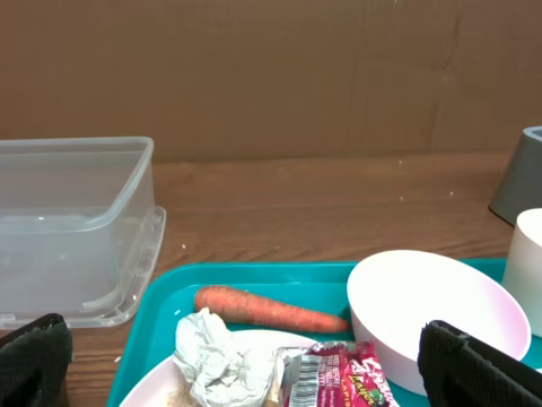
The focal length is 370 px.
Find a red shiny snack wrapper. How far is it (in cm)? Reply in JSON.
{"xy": [333, 378], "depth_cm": 21.0}
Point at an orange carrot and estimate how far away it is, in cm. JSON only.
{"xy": [241, 306], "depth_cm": 29.6}
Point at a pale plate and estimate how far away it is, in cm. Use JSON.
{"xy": [158, 383], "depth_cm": 24.9}
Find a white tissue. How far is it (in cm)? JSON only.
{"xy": [228, 374], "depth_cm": 22.4}
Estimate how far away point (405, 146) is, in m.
0.622
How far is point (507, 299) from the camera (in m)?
0.265
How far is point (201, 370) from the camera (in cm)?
22.6
